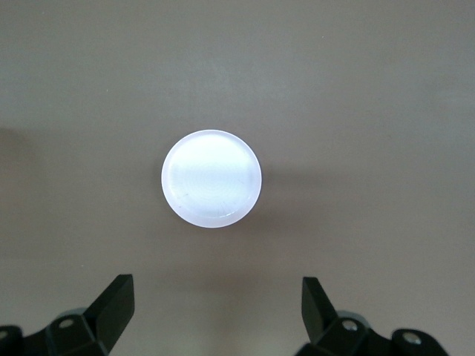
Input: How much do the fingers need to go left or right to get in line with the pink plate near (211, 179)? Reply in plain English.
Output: Roughly 38 millimeters to the left for the pink plate.
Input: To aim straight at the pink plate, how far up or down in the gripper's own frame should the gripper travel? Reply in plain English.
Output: The pink plate is 15 millimeters up.
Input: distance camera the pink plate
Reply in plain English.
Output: Its depth is about 549 millimeters.
